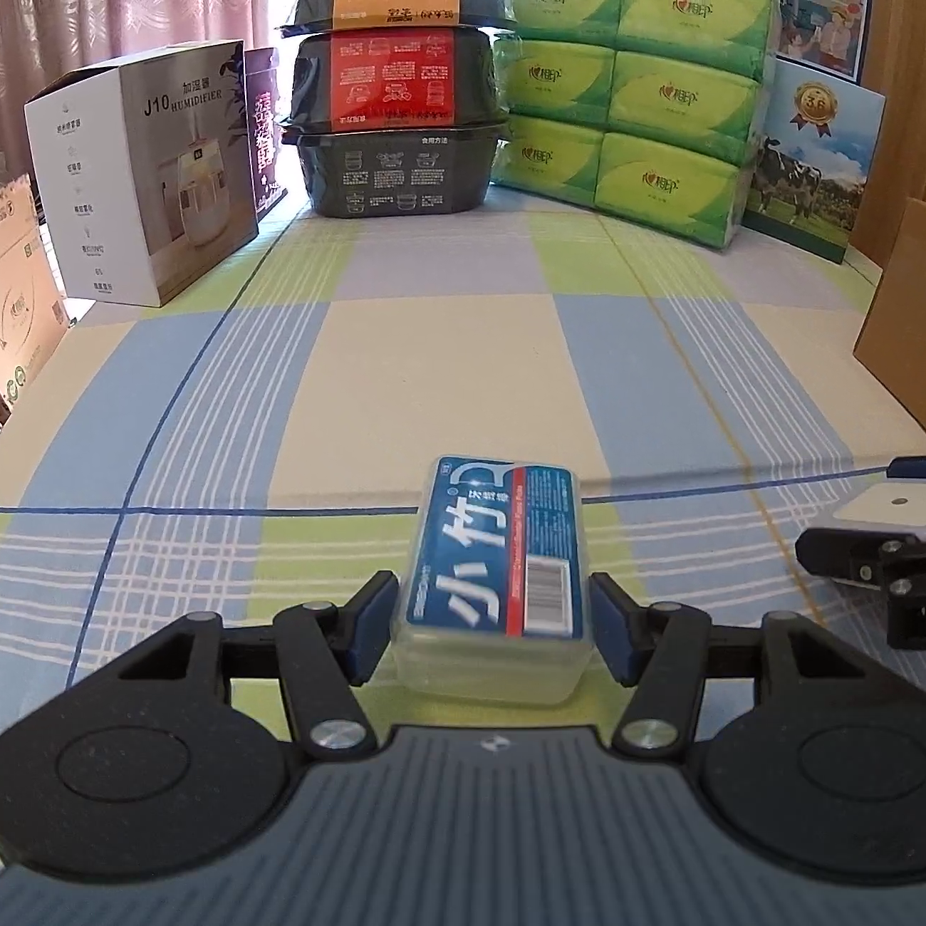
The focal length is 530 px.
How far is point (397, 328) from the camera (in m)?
0.300
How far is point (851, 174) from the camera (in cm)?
39.1
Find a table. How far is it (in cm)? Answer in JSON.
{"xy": [434, 371], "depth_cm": 27.2}
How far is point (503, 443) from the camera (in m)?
0.237
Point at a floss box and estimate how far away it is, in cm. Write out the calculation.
Location: (498, 549)
Opposite edges: (408, 572), (584, 589)
Size in the image = sqrt((584 - 408)^2 + (589 - 572)^2) = 177 px
Real size ≈ 4.7 cm
Distance = focal length * real size / size in the image = 530 * 4.7 / 177 = 14.1 cm
